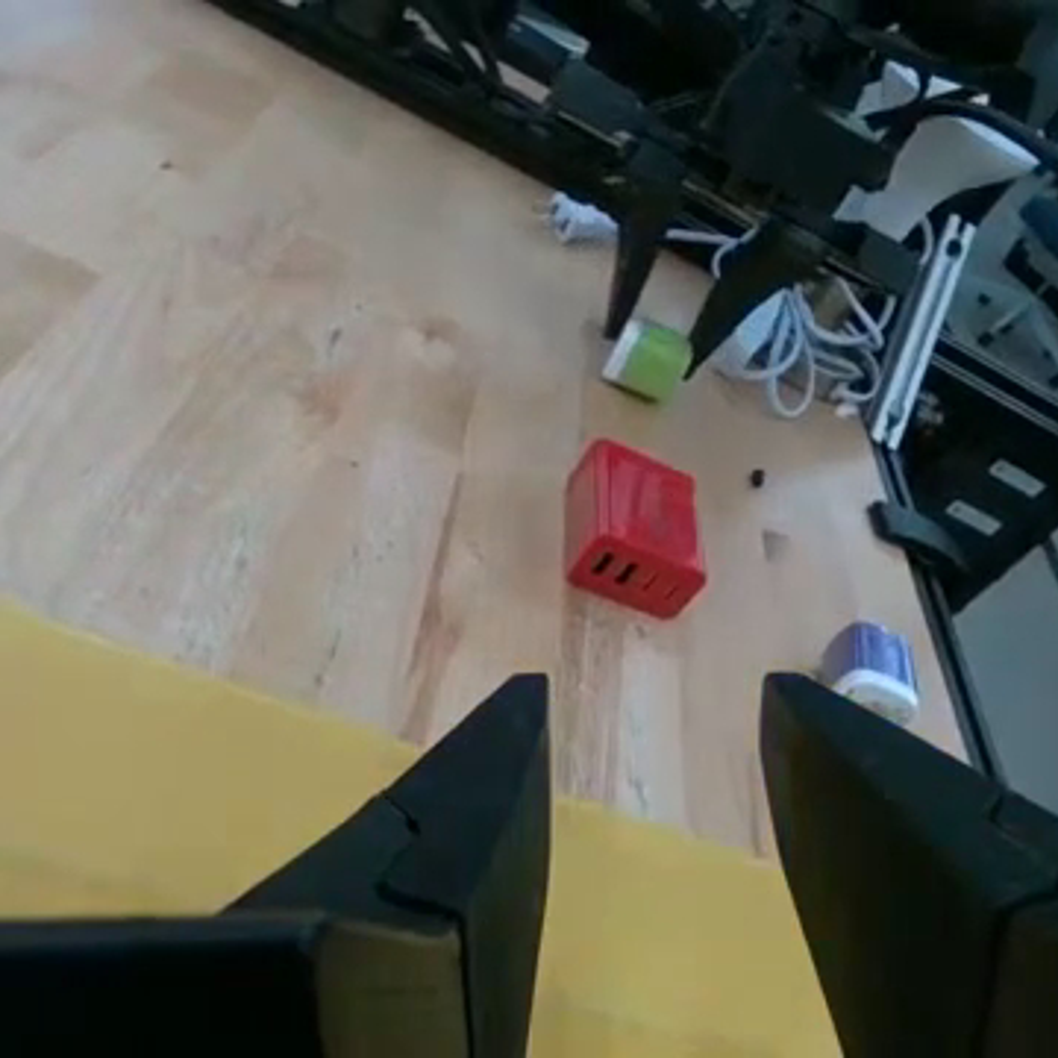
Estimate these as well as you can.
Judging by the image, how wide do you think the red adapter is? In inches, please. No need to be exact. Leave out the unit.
2
